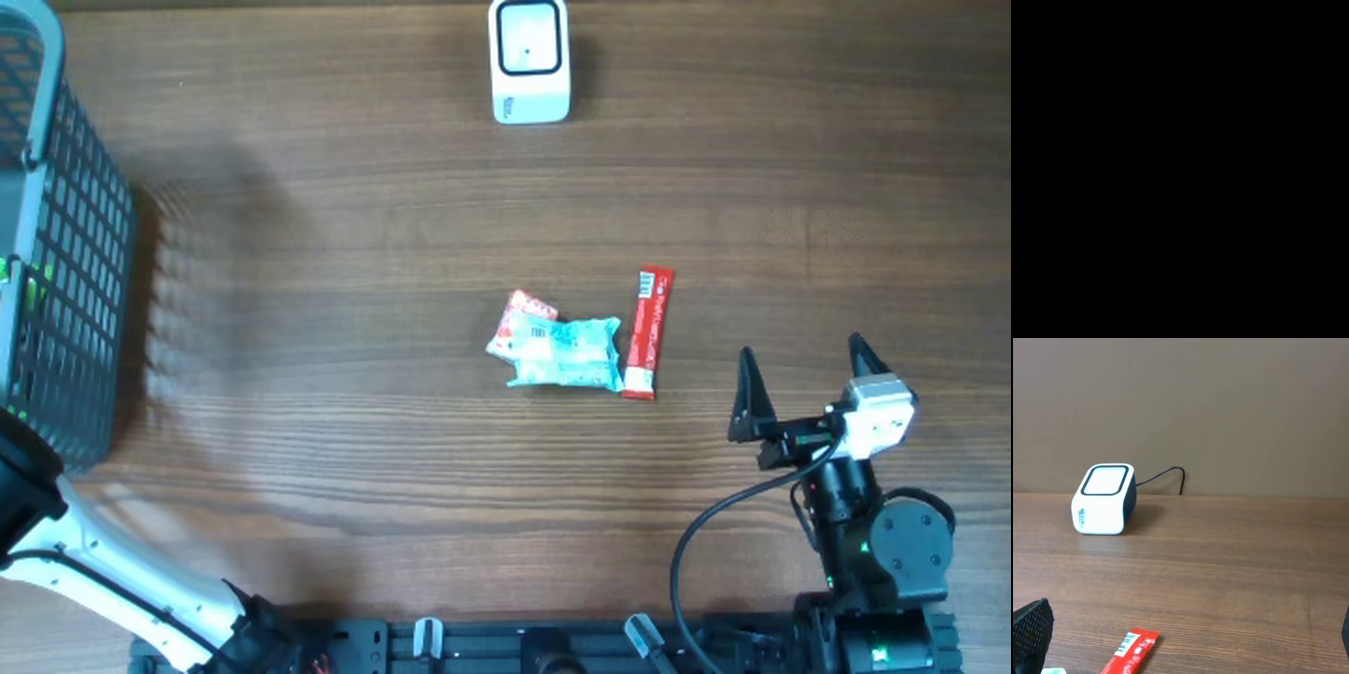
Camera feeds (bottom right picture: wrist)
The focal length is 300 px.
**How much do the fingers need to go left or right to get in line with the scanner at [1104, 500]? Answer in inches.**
Something like 6.1 inches to the left.

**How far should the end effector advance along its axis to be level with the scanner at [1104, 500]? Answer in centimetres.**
37.9 centimetres in the pointing direction.

